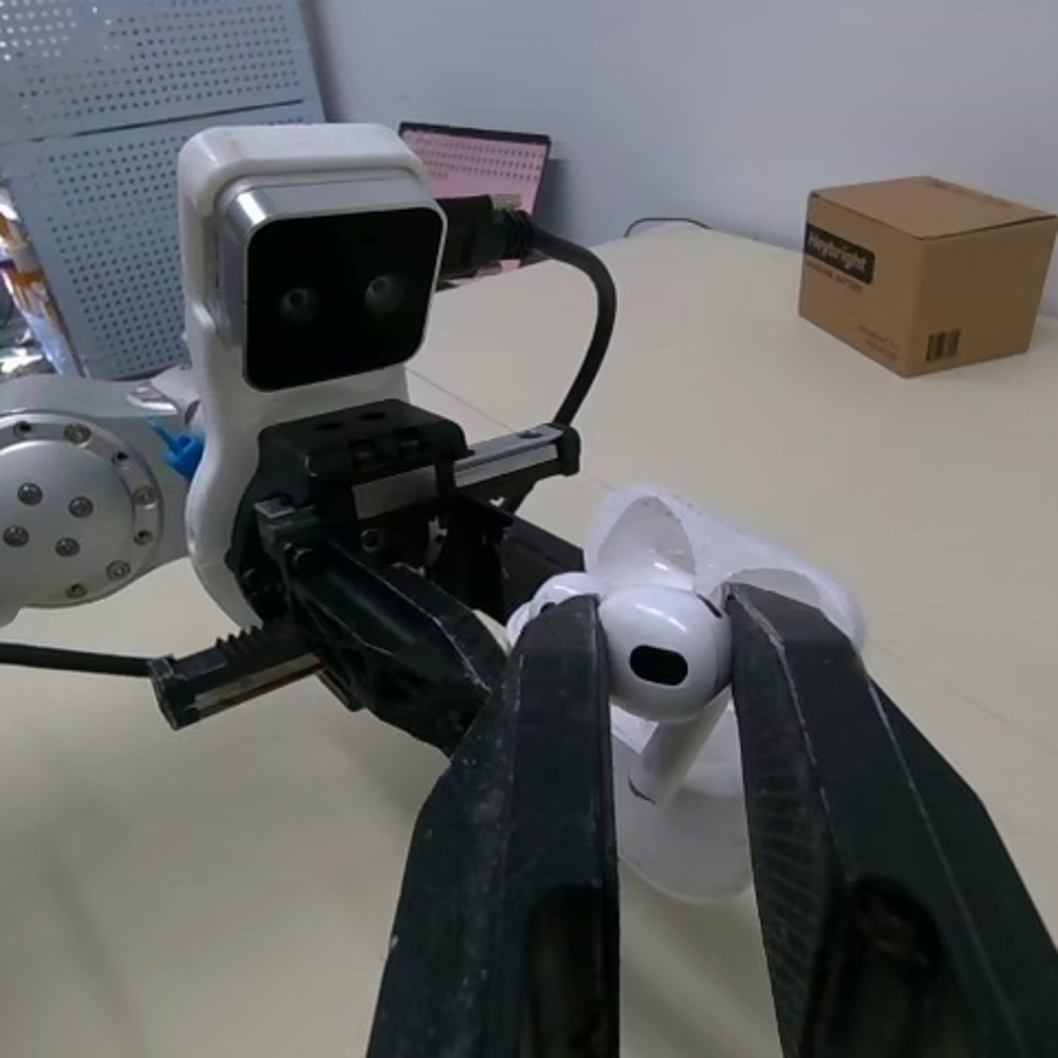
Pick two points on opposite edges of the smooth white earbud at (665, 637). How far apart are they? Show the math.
Physical size ≈ 1.5 cm
Opposite edges: (665, 587), (665, 721)
Size in pixels = 721 - 587 = 134 px
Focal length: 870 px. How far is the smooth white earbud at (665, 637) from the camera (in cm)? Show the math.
Distance = focal length * physical size / size in pixels = 870 * 1.5 / 134 = 9.7 cm
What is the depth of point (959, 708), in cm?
33.0
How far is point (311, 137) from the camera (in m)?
0.17
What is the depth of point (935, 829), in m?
0.06
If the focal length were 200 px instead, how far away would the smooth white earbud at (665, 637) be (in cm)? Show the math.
Distance = focal length * physical size / size in pixels = 200 * 1.5 / 134 = 2.2 cm
